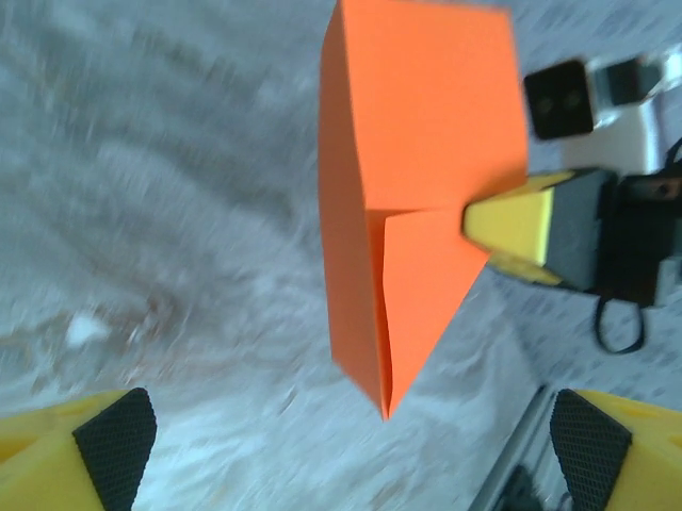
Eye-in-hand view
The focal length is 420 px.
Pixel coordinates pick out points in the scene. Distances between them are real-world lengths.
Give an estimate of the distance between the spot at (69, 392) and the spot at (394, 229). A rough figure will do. Approx. 8 in.
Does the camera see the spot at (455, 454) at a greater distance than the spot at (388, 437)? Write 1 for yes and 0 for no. 1
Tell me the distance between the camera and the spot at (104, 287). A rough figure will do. Approx. 10 in.
